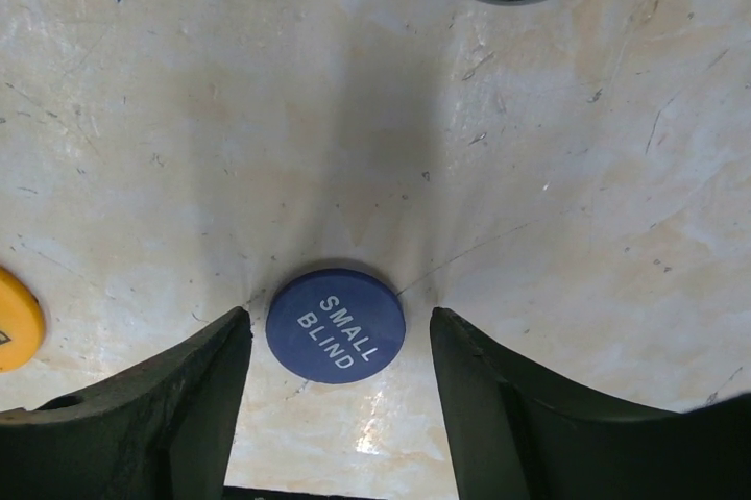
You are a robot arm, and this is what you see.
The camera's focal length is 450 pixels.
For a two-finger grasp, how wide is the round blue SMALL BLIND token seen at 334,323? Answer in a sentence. The round blue SMALL BLIND token seen at 334,323 measures 4.6 cm across.
